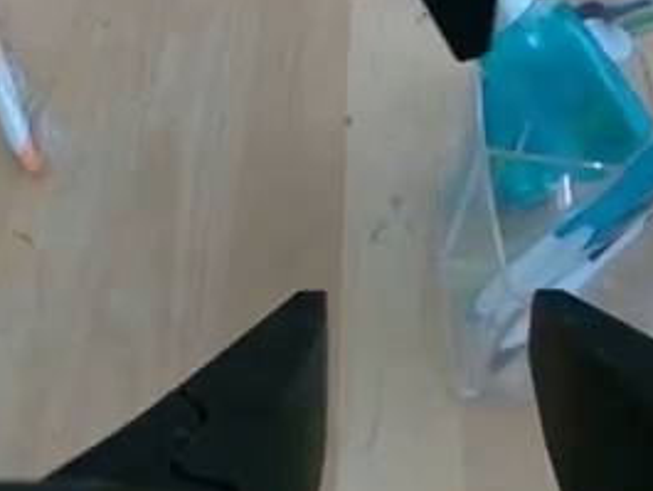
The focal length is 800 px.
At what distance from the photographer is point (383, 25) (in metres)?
0.416

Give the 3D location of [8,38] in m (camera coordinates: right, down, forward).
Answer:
(-0.156, -0.102, 0.387)

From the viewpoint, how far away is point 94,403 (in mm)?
294

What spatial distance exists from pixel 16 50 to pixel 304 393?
352 millimetres

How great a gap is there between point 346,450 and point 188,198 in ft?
0.416

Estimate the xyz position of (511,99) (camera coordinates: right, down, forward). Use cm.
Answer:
(6.8, -5.4, 28.8)

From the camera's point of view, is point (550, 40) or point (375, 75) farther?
point (375, 75)

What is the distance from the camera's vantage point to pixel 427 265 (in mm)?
337

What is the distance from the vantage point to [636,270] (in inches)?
13.59

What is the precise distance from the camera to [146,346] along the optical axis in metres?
0.308

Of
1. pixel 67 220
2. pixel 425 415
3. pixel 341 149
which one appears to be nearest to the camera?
pixel 425 415

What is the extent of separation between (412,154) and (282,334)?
0.288 meters

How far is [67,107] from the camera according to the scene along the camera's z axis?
367 millimetres

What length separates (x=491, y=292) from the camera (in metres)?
0.301

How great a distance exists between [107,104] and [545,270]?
21.4cm

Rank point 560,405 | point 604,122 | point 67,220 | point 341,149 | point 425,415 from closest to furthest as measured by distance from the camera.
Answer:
point 560,405, point 604,122, point 425,415, point 67,220, point 341,149

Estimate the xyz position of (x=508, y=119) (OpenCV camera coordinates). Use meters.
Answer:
(0.068, -0.047, 0.293)

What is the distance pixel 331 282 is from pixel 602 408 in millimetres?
249

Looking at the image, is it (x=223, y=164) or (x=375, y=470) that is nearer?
(x=375, y=470)

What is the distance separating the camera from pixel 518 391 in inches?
12.23

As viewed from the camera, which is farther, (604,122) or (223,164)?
(223,164)

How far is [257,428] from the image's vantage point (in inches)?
2.67

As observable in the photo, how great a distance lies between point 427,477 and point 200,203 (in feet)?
0.479
